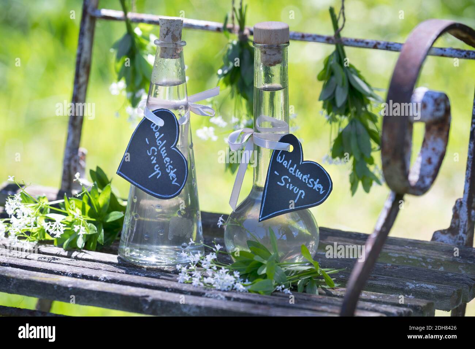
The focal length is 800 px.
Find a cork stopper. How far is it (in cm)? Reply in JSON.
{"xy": [271, 39], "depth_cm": 72.1}
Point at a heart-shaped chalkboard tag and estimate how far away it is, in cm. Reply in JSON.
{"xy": [156, 158], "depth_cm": 76.0}
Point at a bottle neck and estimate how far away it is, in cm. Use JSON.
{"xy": [268, 100], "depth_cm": 74.6}
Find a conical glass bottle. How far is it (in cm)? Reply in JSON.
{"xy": [181, 211], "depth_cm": 77.5}
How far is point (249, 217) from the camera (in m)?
0.76
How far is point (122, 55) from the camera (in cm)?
98.8
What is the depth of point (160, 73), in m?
0.76
